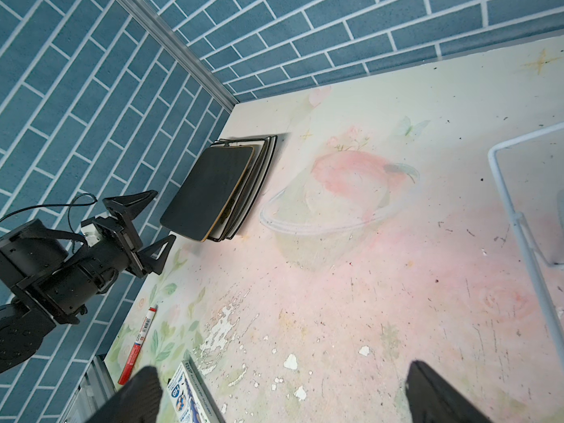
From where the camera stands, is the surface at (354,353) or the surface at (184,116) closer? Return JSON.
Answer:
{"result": "surface at (354,353)"}
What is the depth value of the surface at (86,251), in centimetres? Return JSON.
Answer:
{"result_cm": 39.0}
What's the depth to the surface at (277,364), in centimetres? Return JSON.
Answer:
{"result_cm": 36.3}
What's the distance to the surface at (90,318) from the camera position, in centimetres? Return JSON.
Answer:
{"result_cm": 65.2}
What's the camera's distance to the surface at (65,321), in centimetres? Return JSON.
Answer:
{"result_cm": 35.7}
